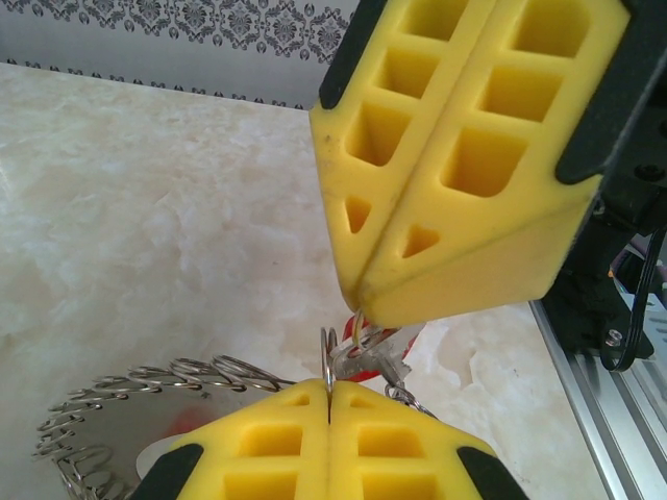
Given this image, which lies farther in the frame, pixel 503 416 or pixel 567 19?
pixel 503 416

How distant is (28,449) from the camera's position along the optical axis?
0.675ft

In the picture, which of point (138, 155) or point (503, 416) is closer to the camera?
point (503, 416)

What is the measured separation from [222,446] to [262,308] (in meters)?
0.229

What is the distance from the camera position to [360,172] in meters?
0.071

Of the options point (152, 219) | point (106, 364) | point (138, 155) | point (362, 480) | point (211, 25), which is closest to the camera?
point (362, 480)

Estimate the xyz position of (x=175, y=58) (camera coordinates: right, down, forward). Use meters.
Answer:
(-0.213, -0.274, 0.573)

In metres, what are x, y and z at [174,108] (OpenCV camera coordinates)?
(-0.181, -0.173, 0.487)

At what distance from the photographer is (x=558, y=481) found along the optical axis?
23.2 centimetres

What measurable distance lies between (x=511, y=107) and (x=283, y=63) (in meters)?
0.565

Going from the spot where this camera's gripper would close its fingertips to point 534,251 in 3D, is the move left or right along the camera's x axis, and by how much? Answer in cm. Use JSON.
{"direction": "right", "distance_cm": 3.2}

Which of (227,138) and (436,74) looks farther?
(227,138)

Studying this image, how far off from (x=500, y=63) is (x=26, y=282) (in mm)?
320

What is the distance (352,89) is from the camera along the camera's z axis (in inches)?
2.98

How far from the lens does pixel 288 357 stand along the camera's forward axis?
0.266 m

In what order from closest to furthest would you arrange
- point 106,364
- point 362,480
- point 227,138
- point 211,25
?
point 362,480, point 106,364, point 227,138, point 211,25

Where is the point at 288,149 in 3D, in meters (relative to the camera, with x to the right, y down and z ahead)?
(-0.043, -0.115, 0.455)

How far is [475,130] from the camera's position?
2.52 inches

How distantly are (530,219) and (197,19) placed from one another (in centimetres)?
60.3

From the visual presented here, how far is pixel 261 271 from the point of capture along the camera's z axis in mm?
317

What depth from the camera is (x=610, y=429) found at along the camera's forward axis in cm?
26.1

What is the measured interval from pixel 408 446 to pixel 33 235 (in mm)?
340

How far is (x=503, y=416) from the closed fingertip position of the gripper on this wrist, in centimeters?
20.9

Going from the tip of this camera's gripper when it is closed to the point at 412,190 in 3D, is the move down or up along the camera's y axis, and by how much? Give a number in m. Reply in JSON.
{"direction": "up", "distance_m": 0.045}

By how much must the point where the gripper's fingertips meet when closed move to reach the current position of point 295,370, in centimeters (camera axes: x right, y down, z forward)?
(-2.0, 4.0, 16.6)

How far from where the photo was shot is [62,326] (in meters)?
0.258

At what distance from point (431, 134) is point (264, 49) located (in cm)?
56.5
